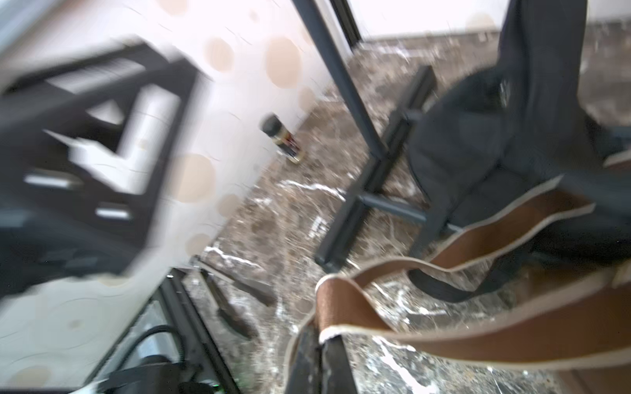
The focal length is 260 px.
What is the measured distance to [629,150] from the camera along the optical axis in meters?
0.262

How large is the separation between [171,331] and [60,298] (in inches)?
8.17

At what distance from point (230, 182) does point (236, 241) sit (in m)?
0.157

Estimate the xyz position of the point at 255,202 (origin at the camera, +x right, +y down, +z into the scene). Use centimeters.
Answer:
(-13.1, 1.0, 57.7)

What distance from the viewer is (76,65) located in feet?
0.529

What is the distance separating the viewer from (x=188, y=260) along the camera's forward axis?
0.628 meters

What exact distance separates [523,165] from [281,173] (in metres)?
0.428

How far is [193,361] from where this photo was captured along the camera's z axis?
43.6cm

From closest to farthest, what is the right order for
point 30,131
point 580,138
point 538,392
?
point 30,131, point 538,392, point 580,138

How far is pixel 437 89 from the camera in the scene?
0.473m

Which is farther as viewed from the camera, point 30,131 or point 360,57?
point 360,57

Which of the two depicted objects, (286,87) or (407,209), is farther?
(286,87)

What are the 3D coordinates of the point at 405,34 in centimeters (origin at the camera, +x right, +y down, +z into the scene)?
(22.4, -37.6, 63.3)

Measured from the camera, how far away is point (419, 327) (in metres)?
0.308

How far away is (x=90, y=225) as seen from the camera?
9.6cm

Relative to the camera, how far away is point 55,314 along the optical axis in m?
0.494

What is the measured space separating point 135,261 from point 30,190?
1.61 inches

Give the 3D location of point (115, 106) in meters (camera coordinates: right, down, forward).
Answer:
(-0.073, -0.031, 0.095)

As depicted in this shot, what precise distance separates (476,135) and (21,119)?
39.8 cm

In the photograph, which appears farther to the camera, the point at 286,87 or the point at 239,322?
the point at 286,87

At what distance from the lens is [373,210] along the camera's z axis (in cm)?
41.5

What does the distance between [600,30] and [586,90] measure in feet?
0.374

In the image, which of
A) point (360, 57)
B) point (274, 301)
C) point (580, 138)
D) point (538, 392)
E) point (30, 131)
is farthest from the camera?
point (360, 57)
